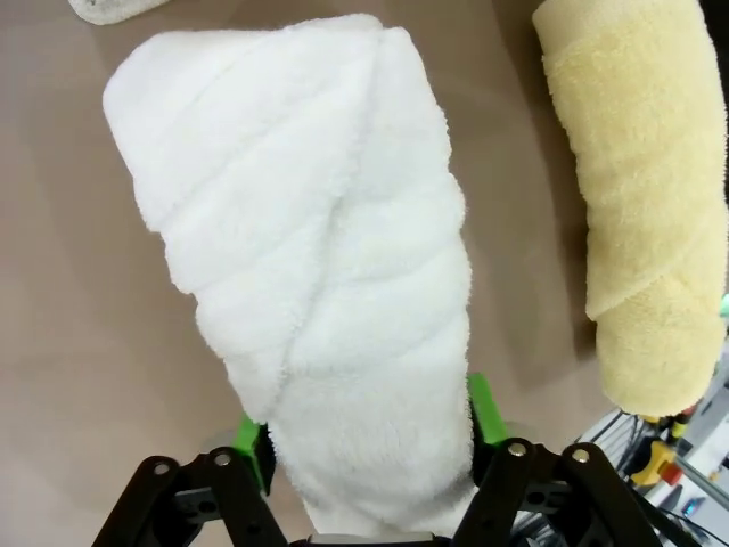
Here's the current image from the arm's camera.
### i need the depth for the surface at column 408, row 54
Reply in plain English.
Measured from the camera, the surface at column 408, row 54 is 0.079 m away.

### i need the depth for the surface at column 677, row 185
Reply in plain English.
Measured from the camera, the surface at column 677, row 185 is 0.127 m away.

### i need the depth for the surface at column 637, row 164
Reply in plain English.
Measured from the camera, the surface at column 637, row 164 is 0.133 m away.

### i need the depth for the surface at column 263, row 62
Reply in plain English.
Measured from the camera, the surface at column 263, row 62 is 0.072 m away.

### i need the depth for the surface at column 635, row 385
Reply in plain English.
Measured from the camera, the surface at column 635, row 385 is 0.180 m away.

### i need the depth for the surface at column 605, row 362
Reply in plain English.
Measured from the camera, the surface at column 605, row 362 is 0.196 m away.

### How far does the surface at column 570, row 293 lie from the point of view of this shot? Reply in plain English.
From the lens, the surface at column 570, row 293 is about 0.209 m away.

